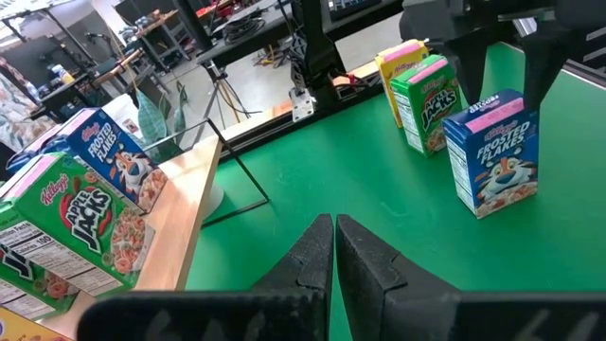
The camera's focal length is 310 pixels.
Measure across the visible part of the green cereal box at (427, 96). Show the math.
True size ≈ 12.1 cm
Endpoints: (418, 64), (442, 147)
Size in the image = √((442 − 418)² + (147 − 64)²) = 86 px
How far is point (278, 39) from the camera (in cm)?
100.5
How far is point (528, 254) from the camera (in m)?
0.293
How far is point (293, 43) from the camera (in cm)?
56.9
